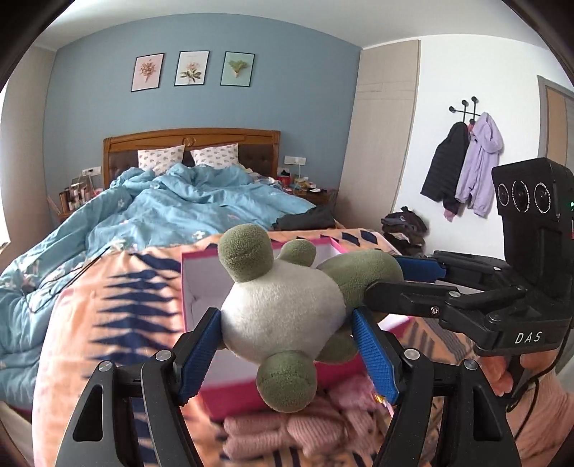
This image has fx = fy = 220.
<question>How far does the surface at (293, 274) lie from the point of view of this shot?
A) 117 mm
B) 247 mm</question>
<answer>A</answer>
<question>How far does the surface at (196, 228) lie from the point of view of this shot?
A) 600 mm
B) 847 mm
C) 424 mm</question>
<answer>B</answer>
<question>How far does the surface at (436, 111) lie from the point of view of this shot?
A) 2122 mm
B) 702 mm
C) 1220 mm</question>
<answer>C</answer>
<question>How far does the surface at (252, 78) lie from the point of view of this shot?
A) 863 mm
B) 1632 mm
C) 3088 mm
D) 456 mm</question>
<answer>B</answer>
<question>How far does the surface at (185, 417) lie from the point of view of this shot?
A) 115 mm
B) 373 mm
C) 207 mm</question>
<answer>C</answer>
